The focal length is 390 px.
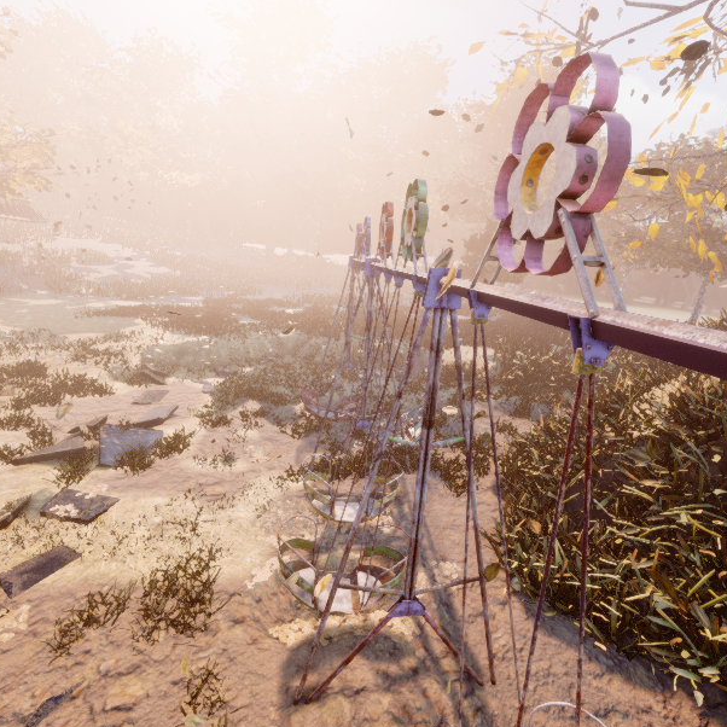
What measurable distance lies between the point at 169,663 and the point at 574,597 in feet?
23.0

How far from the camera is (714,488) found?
7.32 meters

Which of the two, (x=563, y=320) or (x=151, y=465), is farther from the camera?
(x=151, y=465)

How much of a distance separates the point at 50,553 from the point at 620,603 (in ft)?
35.6

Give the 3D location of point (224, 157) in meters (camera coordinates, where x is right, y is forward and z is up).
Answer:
(-23.93, 67.12, 35.37)

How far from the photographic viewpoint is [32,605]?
6970mm

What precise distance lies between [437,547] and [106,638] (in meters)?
6.48

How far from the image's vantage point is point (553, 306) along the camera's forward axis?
2.11 metres

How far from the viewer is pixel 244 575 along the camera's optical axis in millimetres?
7877

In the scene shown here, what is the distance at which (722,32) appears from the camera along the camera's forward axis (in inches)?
501

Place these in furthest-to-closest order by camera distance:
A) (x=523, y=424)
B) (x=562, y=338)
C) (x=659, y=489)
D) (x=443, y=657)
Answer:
(x=562, y=338), (x=523, y=424), (x=659, y=489), (x=443, y=657)

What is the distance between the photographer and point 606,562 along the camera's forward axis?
761 cm

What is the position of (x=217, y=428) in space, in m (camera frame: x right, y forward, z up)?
(-5.22, 14.01, -2.33)

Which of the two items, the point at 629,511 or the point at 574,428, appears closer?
the point at 574,428

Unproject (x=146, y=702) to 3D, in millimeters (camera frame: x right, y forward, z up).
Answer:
(-3099, 5585, -4851)

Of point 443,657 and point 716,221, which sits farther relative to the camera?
point 716,221

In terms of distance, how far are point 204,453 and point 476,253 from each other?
3397 cm

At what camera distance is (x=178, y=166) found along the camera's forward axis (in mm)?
55739

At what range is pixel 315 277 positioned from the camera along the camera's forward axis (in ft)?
191

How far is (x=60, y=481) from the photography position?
403 inches

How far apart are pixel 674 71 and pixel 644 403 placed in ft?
44.1

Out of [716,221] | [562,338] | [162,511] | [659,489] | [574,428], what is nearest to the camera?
[574,428]

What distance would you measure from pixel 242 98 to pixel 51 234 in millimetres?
31724
